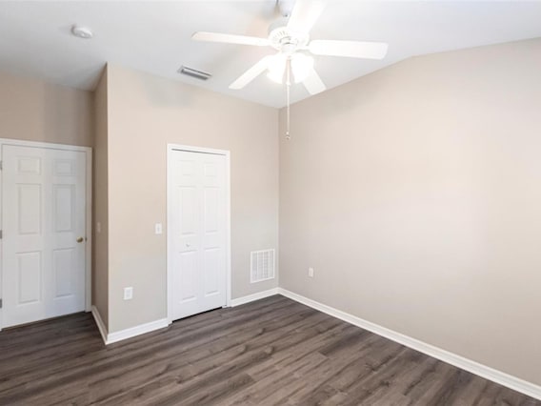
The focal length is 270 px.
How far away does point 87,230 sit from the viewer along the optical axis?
136 inches

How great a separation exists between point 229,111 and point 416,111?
2277mm

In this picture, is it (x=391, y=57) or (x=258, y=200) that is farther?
(x=258, y=200)

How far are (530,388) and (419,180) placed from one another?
5.96 ft

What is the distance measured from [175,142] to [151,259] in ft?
4.50

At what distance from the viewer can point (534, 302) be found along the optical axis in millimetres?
2025

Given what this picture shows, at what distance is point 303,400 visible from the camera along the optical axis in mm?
1984

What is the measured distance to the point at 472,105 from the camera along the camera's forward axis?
2.29 m

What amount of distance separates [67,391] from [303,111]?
381cm

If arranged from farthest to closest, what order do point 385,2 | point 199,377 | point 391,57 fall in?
point 391,57 > point 199,377 > point 385,2

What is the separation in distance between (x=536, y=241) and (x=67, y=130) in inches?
191

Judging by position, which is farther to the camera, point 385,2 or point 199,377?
point 199,377

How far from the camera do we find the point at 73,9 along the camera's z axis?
6.43 ft

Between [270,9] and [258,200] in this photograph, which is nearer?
[270,9]

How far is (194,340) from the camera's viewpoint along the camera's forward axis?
282cm

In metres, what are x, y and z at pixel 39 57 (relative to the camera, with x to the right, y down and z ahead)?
(-2.24, -1.41, 2.64)

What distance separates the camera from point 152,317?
302cm

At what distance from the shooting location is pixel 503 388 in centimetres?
210

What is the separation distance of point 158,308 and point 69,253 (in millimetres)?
1383

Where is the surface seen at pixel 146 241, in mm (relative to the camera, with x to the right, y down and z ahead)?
(-1368, 424, 2983)

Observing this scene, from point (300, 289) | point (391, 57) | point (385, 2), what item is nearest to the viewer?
point (385, 2)

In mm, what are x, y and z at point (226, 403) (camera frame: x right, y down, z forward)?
(-320, 1453, 1954)

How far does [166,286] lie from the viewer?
314 cm
